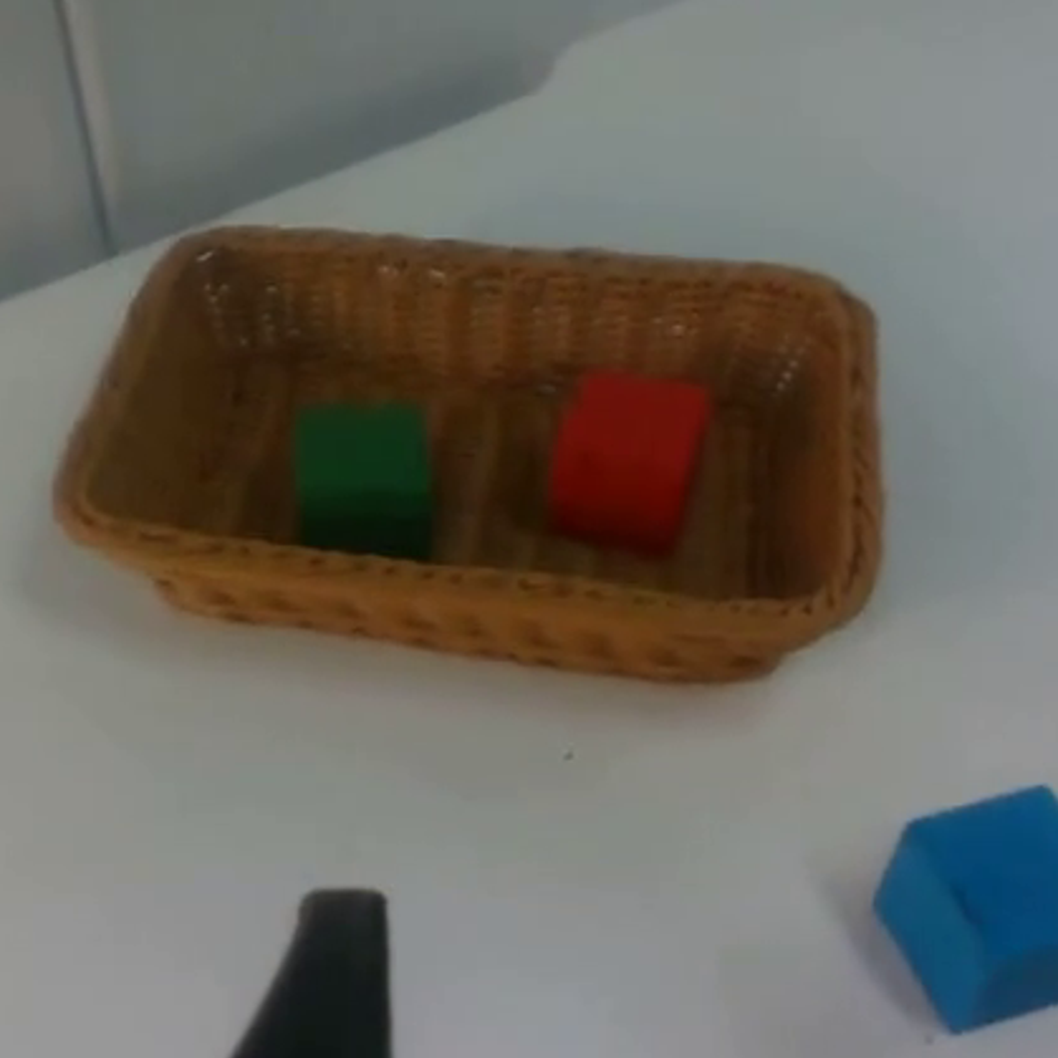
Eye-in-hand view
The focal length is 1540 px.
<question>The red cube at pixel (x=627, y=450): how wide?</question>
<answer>About 5 cm across.</answer>
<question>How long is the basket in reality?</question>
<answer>I'd say 29 cm.</answer>
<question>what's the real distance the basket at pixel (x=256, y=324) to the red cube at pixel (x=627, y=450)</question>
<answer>Just about 19 cm.</answer>
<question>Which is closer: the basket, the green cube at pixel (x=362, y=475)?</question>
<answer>The green cube is closer.</answer>
